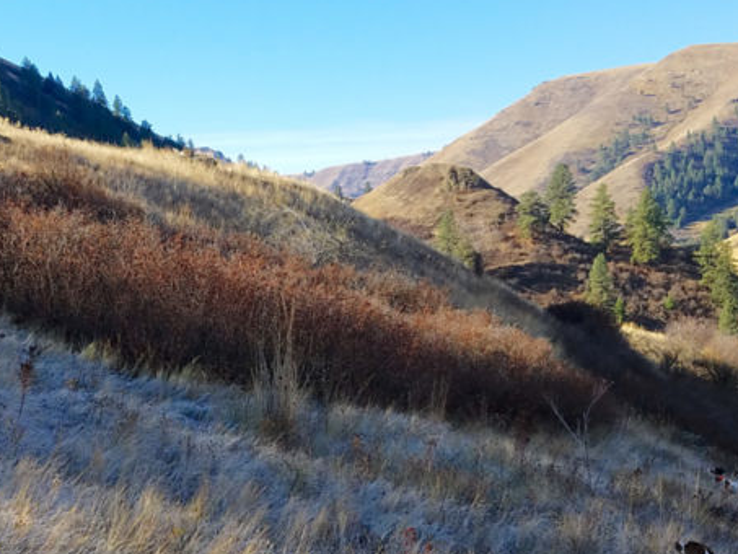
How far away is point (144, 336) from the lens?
21.4 feet

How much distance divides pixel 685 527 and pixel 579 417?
4012 millimetres

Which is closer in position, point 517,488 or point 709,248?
point 517,488

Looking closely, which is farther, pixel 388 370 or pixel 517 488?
pixel 388 370

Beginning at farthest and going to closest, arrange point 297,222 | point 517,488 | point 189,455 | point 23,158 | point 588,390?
point 297,222, point 23,158, point 588,390, point 517,488, point 189,455

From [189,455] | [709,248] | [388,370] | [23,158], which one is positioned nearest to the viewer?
[189,455]

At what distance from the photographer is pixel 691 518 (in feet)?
22.0

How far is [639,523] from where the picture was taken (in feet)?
19.3

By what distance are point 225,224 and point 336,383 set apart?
9610mm

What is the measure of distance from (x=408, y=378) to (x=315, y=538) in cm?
506

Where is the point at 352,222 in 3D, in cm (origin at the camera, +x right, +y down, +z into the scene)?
(-65, -186, 2281)

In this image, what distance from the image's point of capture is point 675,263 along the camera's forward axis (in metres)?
57.3

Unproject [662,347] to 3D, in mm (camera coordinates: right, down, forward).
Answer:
(11163, 2832, 25839)

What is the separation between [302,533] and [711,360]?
86.1 feet

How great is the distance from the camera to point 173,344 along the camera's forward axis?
656 cm

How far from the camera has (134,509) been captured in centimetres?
291

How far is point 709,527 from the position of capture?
6636mm

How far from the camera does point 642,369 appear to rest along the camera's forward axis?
17.8m

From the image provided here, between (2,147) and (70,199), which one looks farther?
(2,147)

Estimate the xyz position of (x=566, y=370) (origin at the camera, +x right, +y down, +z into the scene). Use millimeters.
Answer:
(3440, 1694, 11656)

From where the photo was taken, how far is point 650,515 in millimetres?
6441

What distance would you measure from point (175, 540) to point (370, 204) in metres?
68.8

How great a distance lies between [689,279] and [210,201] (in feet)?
157
